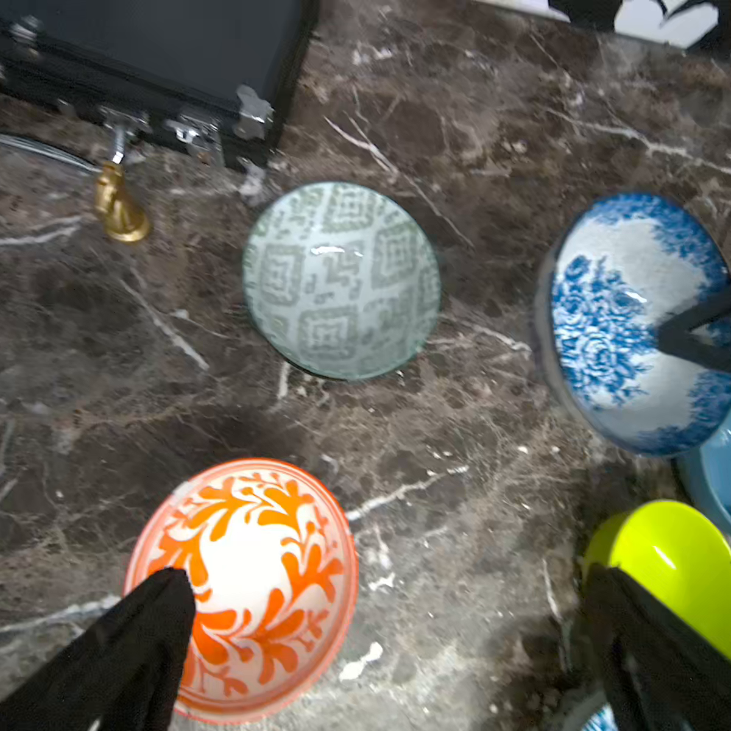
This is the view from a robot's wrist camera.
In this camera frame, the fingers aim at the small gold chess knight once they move up.
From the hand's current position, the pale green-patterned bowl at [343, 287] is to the left.
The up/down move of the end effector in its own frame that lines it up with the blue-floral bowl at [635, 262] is 0.03 metres up.
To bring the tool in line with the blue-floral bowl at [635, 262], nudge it right.
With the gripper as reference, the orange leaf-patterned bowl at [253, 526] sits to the left.
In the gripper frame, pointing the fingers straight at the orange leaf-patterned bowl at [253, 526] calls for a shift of 0.08 metres left and 0.11 metres down.
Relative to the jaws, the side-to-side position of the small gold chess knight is 0.18 metres left.
